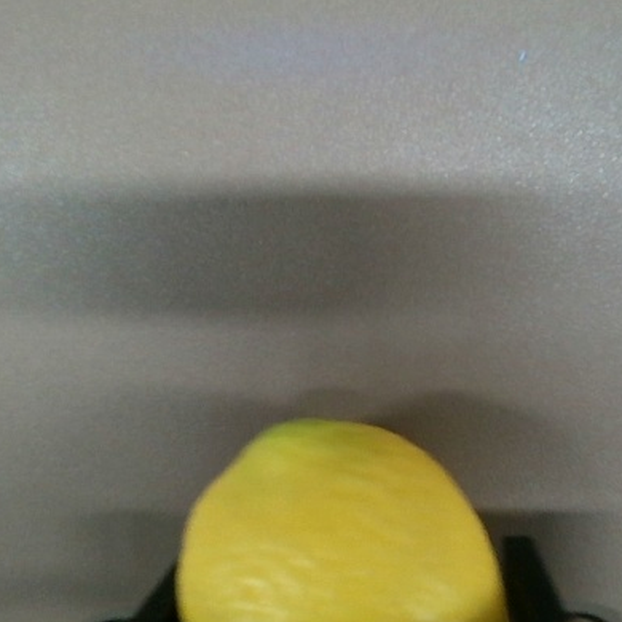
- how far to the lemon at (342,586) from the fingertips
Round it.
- about 6 cm
